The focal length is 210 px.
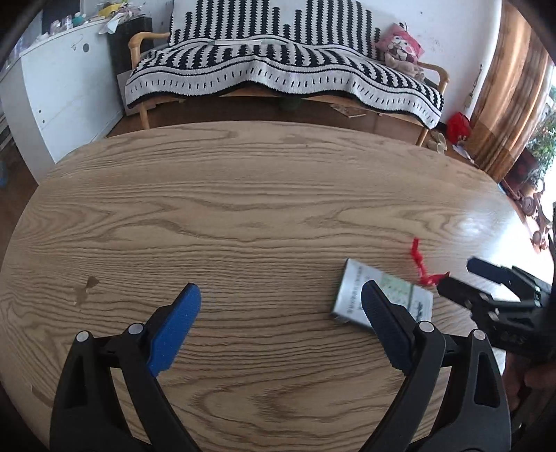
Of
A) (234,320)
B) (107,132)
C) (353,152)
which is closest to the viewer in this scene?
(234,320)

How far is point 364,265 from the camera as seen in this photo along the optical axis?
7.19 inches

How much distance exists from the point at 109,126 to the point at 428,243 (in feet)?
5.937

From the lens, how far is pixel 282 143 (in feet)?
0.979

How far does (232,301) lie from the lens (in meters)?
0.169

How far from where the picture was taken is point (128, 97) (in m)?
0.703

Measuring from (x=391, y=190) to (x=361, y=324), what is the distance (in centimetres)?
19.6

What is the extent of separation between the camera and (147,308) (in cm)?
15.4

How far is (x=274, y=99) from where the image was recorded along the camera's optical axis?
4.446 ft

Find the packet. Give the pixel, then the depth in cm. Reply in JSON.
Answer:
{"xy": [397, 289], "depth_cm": 17.0}

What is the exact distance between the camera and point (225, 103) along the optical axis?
1.294m

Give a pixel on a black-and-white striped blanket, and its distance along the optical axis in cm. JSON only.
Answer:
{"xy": [285, 70], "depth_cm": 71.0}

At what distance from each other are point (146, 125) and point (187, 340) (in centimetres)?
119.4

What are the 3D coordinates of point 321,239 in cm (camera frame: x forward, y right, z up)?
(21.2, 4.3, -1.3)

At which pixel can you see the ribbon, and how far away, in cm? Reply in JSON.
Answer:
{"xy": [422, 264], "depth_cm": 19.7}

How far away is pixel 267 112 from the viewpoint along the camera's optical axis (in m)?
1.246

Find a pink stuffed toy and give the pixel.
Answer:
(400,49)

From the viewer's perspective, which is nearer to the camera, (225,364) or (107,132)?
(225,364)

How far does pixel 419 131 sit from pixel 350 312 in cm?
200.8

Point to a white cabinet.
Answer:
(59, 87)

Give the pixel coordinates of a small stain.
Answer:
(85,289)

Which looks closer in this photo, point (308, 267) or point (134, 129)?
point (308, 267)

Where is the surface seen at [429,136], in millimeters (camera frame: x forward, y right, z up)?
(1466, 1375, 818)
